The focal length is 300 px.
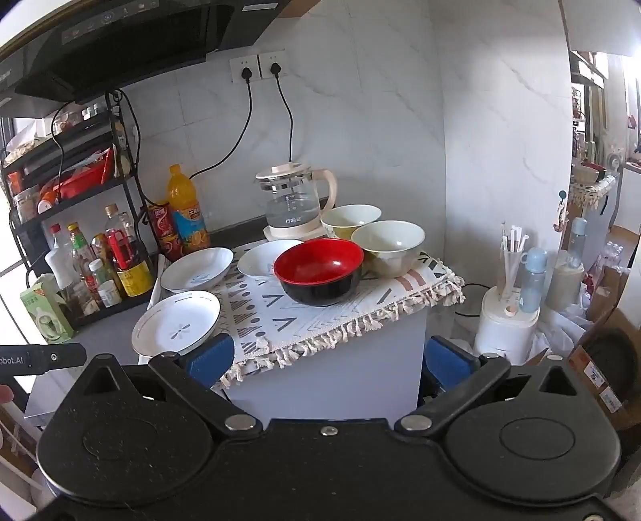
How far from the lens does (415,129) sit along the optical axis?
1019mm

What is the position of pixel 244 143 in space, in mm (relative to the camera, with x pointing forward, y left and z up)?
(794, 246, 354)

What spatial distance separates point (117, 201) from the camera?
676 millimetres

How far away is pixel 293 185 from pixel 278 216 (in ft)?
0.29

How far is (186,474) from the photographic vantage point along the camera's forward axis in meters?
0.04

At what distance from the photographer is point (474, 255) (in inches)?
46.21

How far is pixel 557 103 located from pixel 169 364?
1022 mm

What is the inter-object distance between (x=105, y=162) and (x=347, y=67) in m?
0.77

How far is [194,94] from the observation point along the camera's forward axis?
66.8 cm

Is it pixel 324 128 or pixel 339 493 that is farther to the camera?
pixel 324 128

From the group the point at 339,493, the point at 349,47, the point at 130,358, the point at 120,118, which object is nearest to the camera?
the point at 339,493

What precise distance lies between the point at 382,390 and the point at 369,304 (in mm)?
299

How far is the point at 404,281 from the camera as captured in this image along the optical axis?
57.4cm

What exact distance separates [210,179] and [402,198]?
70.7cm

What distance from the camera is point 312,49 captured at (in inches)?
29.35

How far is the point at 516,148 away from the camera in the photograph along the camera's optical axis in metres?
0.81

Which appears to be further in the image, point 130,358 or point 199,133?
point 199,133

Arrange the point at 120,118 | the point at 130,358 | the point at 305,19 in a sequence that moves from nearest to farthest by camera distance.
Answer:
the point at 130,358 < the point at 120,118 < the point at 305,19

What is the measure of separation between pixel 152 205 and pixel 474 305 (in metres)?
1.23

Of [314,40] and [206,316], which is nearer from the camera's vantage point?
[206,316]

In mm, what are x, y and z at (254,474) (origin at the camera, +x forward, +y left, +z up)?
(42, 13, -36)

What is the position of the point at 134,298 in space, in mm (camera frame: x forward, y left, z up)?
(622, 483, -82)

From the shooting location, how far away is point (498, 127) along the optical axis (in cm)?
83.8
